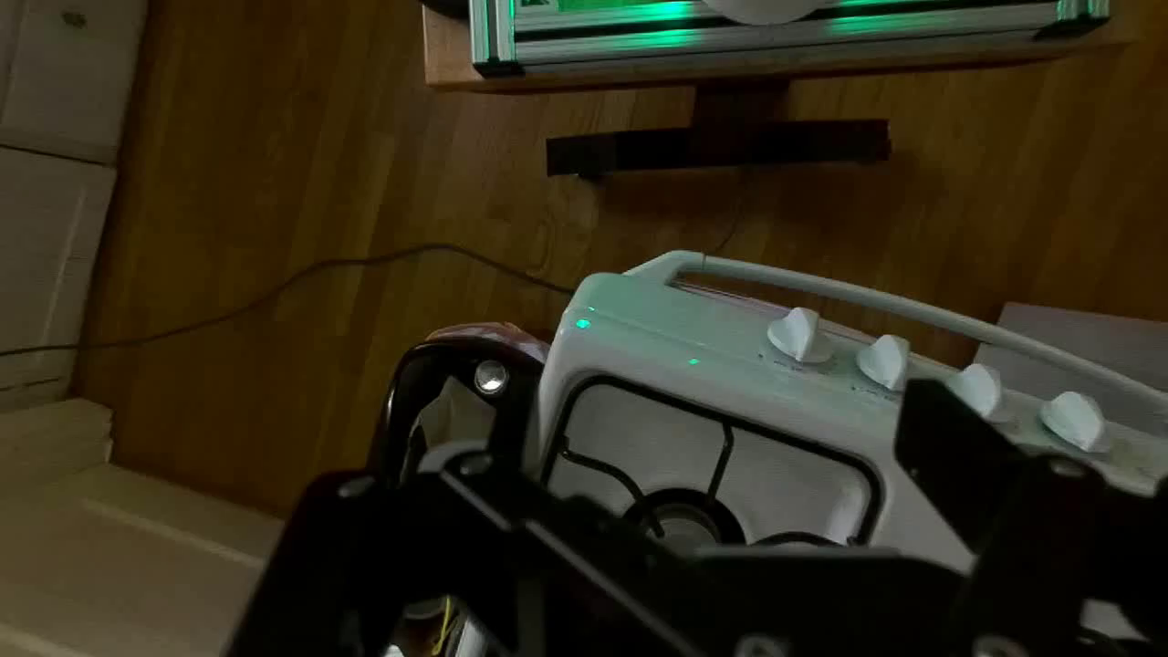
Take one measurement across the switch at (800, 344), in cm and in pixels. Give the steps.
True size ~ 4.1 cm
Endpoints: (787, 314), (808, 362)
Size in the image = sqrt((808 - 787)**2 + (362 - 314)**2) = 52 px
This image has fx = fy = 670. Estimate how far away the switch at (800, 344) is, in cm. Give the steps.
Depth = focal length * true size / size in the image = 670 * 4.1 / 52 = 52.8 cm
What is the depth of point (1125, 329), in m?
1.06
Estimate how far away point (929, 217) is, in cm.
127.4
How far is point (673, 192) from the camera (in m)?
1.34
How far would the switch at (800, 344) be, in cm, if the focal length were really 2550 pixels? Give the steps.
Depth = focal length * true size / size in the image = 2550 * 4.1 / 52 = 201.1 cm
